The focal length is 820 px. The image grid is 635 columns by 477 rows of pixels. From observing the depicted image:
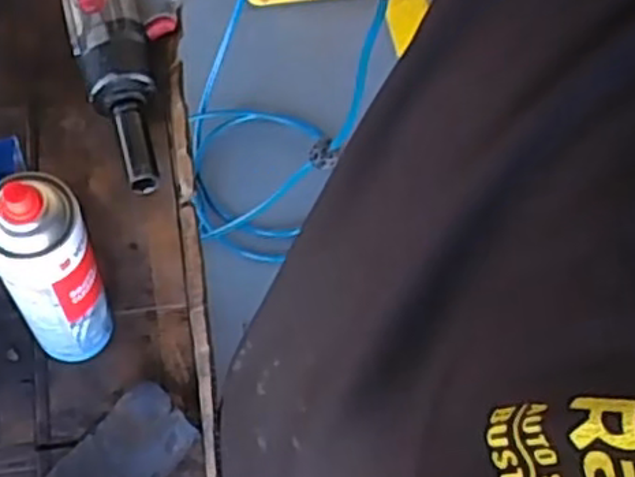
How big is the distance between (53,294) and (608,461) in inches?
15.97

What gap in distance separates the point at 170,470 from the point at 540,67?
464 millimetres

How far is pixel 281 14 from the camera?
6.415 feet

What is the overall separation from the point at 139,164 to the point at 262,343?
314 millimetres

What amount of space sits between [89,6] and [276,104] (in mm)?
1247

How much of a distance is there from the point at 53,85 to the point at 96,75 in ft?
0.270

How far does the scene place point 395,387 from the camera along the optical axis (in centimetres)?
33.5

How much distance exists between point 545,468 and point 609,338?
42 mm

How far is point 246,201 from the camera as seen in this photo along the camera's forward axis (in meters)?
1.699

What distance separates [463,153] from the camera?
292mm

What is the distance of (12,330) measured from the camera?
0.665m

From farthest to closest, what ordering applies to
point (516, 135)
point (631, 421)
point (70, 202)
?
point (70, 202) → point (516, 135) → point (631, 421)

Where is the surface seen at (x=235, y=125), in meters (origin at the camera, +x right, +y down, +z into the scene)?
(-0.177, -0.239, 1.752)

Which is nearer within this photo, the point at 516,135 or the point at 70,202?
the point at 516,135

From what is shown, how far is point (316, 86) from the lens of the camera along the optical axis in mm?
1993

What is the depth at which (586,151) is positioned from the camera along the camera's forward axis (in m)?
0.245

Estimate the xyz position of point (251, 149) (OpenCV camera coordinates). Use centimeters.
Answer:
(-14.2, -18.7, 175.0)

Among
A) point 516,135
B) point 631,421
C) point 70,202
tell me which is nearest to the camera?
point 631,421

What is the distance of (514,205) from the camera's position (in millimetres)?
263

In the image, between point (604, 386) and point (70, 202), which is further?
point (70, 202)

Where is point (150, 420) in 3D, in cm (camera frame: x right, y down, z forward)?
(-13.2, 14.4, 63.3)

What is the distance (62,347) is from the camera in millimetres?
631
